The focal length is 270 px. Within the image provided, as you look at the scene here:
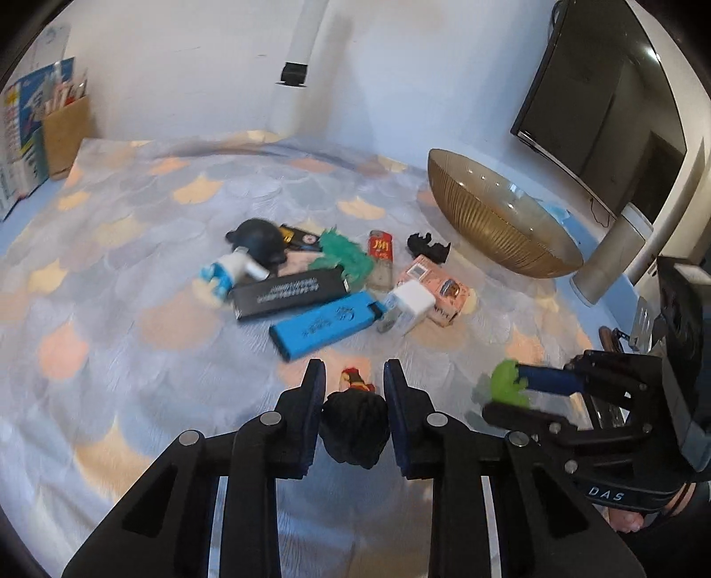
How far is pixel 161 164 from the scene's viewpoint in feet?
0.845

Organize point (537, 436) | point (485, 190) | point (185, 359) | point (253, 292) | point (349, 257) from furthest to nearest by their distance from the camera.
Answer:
point (485, 190) → point (349, 257) → point (253, 292) → point (185, 359) → point (537, 436)

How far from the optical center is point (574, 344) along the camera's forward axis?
0.851 ft

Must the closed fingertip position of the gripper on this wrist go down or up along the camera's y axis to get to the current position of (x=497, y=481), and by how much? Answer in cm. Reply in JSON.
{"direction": "down", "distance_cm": 2.1}

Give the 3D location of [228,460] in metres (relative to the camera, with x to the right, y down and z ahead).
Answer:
(-0.036, 0.048, 0.064)

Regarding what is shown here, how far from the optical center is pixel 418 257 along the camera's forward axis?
0.240m

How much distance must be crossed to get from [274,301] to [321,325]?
3.3 cm

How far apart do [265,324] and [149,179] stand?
0.834 feet

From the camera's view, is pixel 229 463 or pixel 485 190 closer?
pixel 229 463

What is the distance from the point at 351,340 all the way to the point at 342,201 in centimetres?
18.8

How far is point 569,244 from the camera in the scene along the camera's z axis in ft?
1.056

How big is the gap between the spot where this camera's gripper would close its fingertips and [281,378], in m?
0.047

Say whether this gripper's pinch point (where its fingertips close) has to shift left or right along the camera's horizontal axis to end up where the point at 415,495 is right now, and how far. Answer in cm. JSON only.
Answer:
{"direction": "right", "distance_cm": 3.5}

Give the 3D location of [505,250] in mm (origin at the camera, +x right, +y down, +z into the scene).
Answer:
(160, -49, 252)

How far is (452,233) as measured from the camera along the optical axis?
1.079ft

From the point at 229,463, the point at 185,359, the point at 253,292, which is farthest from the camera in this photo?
the point at 253,292

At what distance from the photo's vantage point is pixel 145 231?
7.52 inches

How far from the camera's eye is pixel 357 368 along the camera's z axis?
16.9cm

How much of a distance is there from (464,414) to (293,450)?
13.9cm

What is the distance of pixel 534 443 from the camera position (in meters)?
0.060

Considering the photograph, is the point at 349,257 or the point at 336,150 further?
the point at 336,150

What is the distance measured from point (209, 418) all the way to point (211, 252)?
0.132 meters

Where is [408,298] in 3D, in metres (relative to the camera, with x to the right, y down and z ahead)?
(0.038, 0.000, 0.187)

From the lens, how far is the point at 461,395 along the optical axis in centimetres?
17.4

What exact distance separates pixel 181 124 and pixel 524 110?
0.544 metres

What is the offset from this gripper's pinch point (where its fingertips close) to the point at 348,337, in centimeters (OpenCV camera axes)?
(-0.3, -0.8, 5.3)

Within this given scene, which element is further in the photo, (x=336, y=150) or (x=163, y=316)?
(x=336, y=150)
